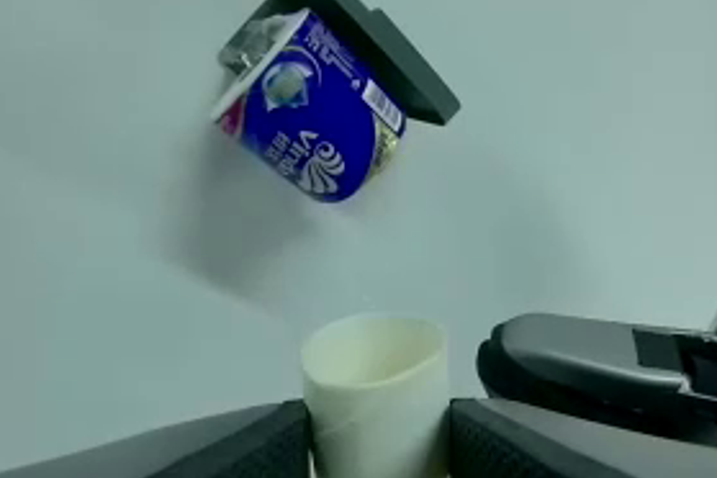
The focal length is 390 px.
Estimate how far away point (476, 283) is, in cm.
50.1
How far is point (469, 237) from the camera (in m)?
0.470
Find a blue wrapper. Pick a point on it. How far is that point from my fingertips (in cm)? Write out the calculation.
Where the fingertips would meet: pixel (397, 393), depth ≈ 11.0 cm
Blue wrapper: pixel (304, 109), depth ≈ 22.2 cm
Ahead = object depth - fingertip depth = 22.2 - 11.0 = 11.2 cm
Right of the fingertips ≈ -4.7 cm
Down from the fingertips ≈ -11.6 cm
Distance = √(ahead² + right² + down²) = √(11.2² + (-4.7)² + (-11.6)²) = 16.8 cm
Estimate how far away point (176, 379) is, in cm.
38.2
